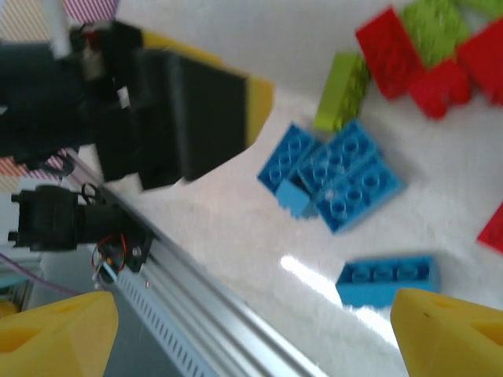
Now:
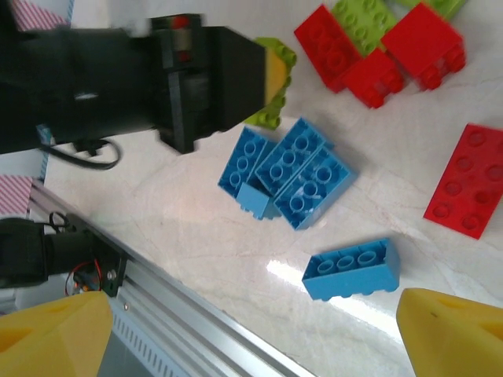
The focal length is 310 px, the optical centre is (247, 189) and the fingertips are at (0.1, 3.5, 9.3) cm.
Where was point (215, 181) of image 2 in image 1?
[254, 174]
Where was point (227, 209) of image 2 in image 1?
[263, 203]
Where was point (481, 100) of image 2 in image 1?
out of view
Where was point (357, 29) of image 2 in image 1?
[423, 36]
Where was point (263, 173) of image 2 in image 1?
[306, 172]
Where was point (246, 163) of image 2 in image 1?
[288, 159]
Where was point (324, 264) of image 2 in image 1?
[359, 271]
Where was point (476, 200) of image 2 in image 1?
out of view
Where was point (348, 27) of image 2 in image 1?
[414, 34]
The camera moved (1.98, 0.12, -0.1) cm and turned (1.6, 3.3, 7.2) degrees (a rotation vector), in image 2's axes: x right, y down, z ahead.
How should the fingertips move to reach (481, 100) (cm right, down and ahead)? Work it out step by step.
Match in image 1: out of view, so can't triangulate
Depth by eye ≈ 19.6 cm
Right of the camera ≈ 15.0 cm
Down from the camera ≈ -5.7 cm
Offset = (right, down, depth) - fingertips = (15.0, -5.7, 19.6) - (0.1, 3.5, 9.3) = (14.9, -9.2, 10.3) cm
Would the fingertips close on that exact spot? no
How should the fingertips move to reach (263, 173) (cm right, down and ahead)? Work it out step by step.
Match in image 1: (306, 172)
Lens distortion: small
With the camera's turn undone = (306, 172) rotated by (-1.6, -3.3, -7.2) degrees = (286, 175)
Shift in x = 286 - 263 = 23 px
Pixels from centre = 286 - 247 = 39 px
Depth = (focal length × move right - pixels from centre × move ahead) / shift = (310 × 1.98 - 39 × (-0.1)) / 23 = (613.8 - (-3.9)) / 23 = 617.7 / 23 = 26.9 cm
Right of the camera = (x - centre x) × depth / focal length = (263 - 247) × 26.9 / 310 = 1.4 cm
Down from the camera = (y - centre y) × depth / focal length = (173 - 189) × 26.9 / 310 = -1.4 cm
Offset = (right, down, depth) - fingertips = (1.4, -1.4, 26.9) - (0.1, 3.5, 9.3) = (1.3, -4.9, 17.6) cm
Would the fingertips close on that exact spot? no
